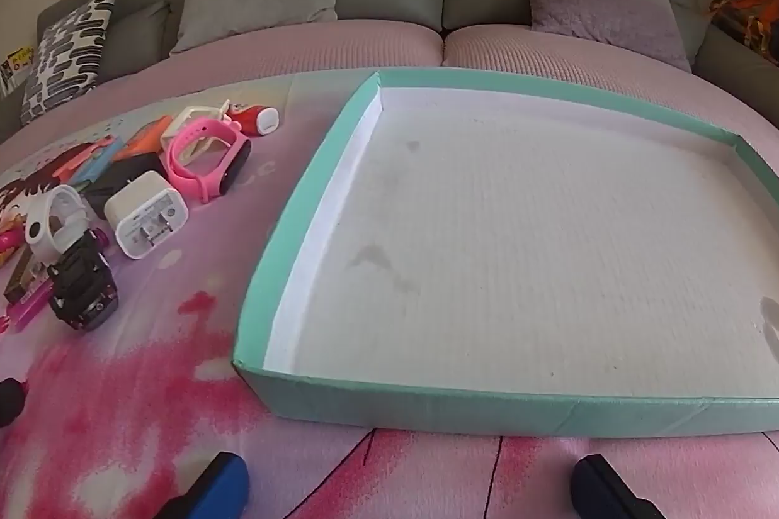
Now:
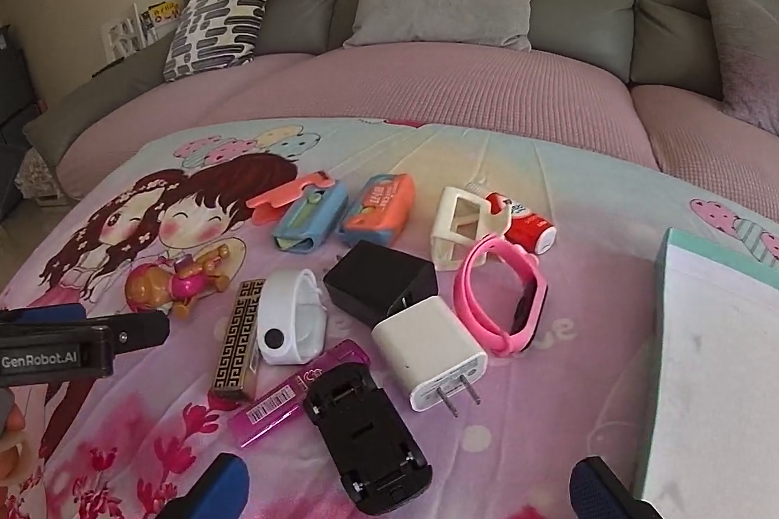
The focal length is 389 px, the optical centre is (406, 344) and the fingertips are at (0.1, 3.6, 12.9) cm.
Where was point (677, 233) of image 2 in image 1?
[385, 73]
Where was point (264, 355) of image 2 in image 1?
[33, 250]
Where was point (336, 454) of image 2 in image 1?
[57, 290]
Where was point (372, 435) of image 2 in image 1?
[75, 265]
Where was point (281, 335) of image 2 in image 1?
[38, 227]
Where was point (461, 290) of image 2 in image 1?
[167, 159]
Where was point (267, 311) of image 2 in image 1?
[31, 213]
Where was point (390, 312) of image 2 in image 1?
[117, 191]
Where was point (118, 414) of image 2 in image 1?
out of view
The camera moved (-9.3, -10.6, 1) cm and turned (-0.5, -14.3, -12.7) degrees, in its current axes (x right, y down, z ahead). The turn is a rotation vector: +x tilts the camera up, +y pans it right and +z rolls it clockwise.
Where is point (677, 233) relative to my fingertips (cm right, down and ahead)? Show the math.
Match in image 1: (385, 73)
Lens distortion: too large to triangulate
Depth ~ 19.6 cm
Right of the camera ~ 17.3 cm
Down from the camera ~ -7.2 cm
From the fingertips = (right, down, depth) - fingertips = (17.3, -7.2, 19.6) - (0.1, 3.6, 12.9) = (17.2, -10.8, 6.7) cm
If I closed now, would that point be between the fingertips? no
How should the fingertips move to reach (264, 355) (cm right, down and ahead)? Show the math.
Match in image 1: (33, 250)
Lens distortion: too large to triangulate
Depth ~ 17.9 cm
Right of the camera ~ -6.8 cm
Down from the camera ~ 0.5 cm
From the fingertips = (right, down, depth) - fingertips = (-6.8, 0.5, 17.9) - (0.1, 3.6, 12.9) = (-6.9, -3.1, 5.0) cm
If I closed now, would that point be between the fingertips? no
